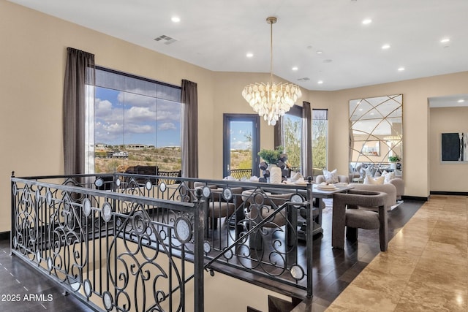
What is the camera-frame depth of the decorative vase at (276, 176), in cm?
423.0
